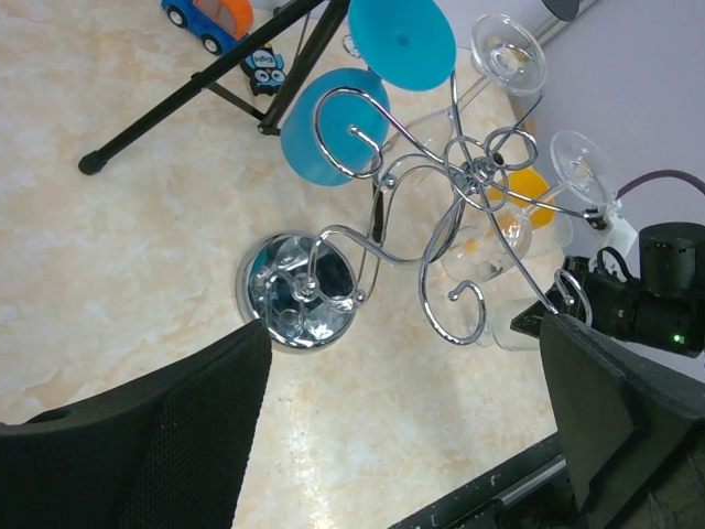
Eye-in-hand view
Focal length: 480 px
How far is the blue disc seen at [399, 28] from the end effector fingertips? About 0.224 meters.
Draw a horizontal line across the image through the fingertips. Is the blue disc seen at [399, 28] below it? No.
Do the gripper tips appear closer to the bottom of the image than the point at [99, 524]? No.
